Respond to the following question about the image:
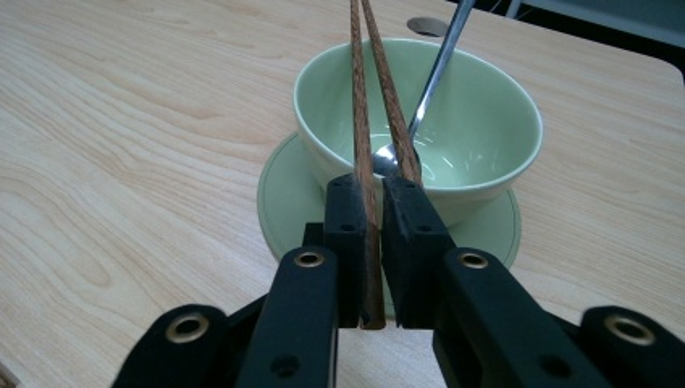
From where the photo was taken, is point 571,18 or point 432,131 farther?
point 571,18

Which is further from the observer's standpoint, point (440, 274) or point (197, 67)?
point (197, 67)

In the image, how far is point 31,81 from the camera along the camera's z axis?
27.7 cm

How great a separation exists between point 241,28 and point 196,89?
0.115 metres

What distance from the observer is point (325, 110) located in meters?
0.204

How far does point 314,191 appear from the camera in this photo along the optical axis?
213 millimetres

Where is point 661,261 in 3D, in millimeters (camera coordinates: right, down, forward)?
(185, 39, 202)

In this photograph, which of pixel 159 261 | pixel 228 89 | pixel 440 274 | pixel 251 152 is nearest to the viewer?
pixel 440 274

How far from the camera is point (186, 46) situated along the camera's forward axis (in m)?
0.327

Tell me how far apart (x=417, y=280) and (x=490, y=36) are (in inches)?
15.20

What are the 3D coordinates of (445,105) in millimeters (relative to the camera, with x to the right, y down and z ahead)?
(65, -55, 221)

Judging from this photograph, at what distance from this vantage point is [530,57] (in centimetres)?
35.5

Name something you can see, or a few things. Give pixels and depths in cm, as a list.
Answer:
- bowl (483, 122): 20.4 cm

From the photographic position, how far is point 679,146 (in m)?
0.274

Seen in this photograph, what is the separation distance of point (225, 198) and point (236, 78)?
0.134m

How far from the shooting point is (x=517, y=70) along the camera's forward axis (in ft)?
1.099

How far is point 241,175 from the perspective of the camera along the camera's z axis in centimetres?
22.5

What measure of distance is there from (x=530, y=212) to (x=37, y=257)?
0.279m
